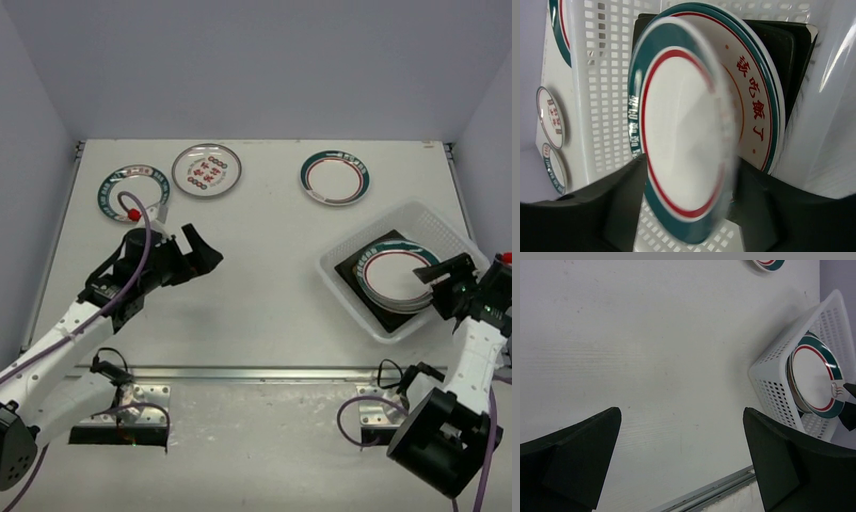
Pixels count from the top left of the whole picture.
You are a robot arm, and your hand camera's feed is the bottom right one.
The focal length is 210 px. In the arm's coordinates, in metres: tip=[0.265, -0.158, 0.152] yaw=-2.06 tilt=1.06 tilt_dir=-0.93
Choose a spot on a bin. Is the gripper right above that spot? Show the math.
Bin: at (777, 386)
Going straight down, the gripper lands at: (614, 403)
Error right in the image ≈ 0.261 m
Error up in the image ≈ 0.025 m
Image right, in the arm's axes = (cos(yaw), sin(yaw)) = (cos(-2.06), sin(-2.06)) = (-0.470, -0.883)
Image up, in the arm's axes = (-sin(yaw), cos(yaw)) = (0.883, -0.470)
Move = error right × image right + error up × image up = 0.261 × (-0.470, -0.883) + 0.025 × (0.883, -0.470) = (-0.101, -0.242) m
New position = tip + move = (0.265, -0.158) + (-0.101, -0.242) = (0.164, -0.400) m
Distance to move = √((-0.101)² + (-0.242)²) = 0.262 m
Lined up (within 0.02 m)? 0.262 ≥ 0.02, so no
